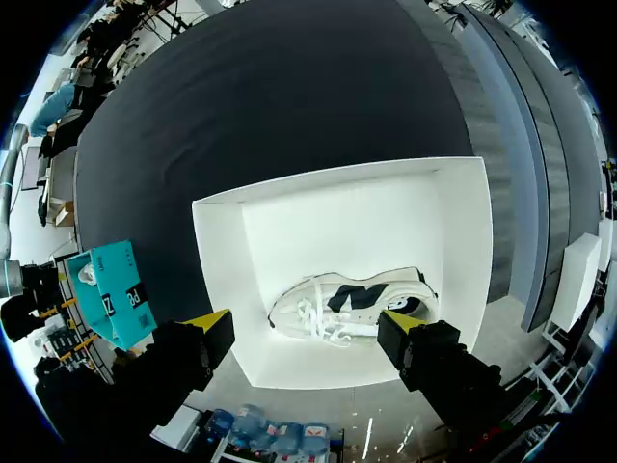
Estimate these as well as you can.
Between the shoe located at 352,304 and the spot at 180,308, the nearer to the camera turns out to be the shoe located at 352,304.
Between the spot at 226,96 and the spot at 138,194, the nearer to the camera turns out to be the spot at 226,96.
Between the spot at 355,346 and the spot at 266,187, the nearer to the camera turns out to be the spot at 266,187.
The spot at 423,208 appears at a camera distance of 31.9 cm.
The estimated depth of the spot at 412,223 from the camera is 32.6 cm.
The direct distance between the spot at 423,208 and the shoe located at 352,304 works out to 20.8 cm.
